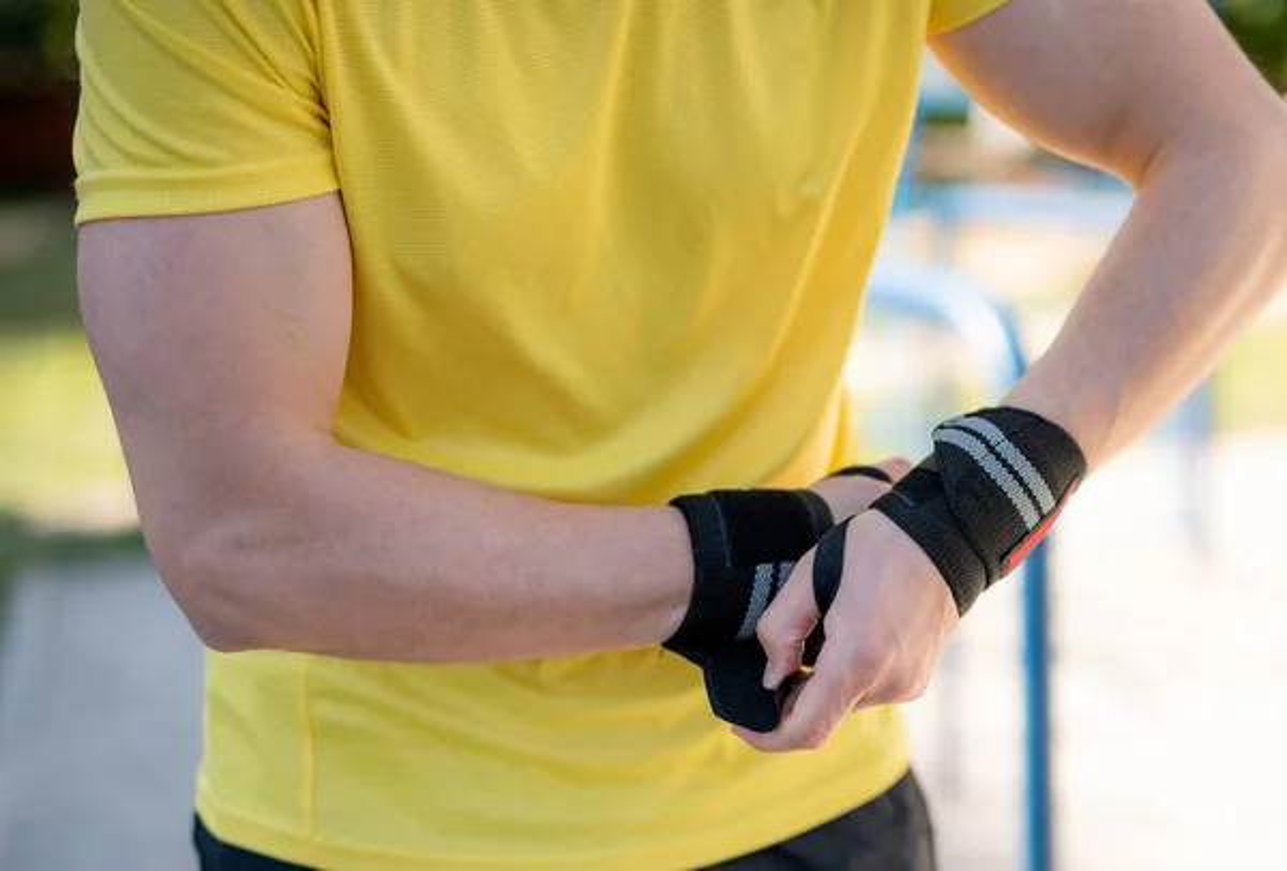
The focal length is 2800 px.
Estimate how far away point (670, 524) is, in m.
1.333
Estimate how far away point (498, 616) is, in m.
1.304
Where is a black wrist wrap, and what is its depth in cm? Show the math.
Pixel: (741, 588)
Edges: (721, 717), (758, 490)
Size in the image = sqrt((758 - 721)**2 + (717 - 490)**2) = 230 px
Real size ~ 11.0 cm
Depth = focal length * real size / size in the image = 2800 * 11.0 / 230 = 133.9 cm
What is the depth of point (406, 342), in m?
1.327
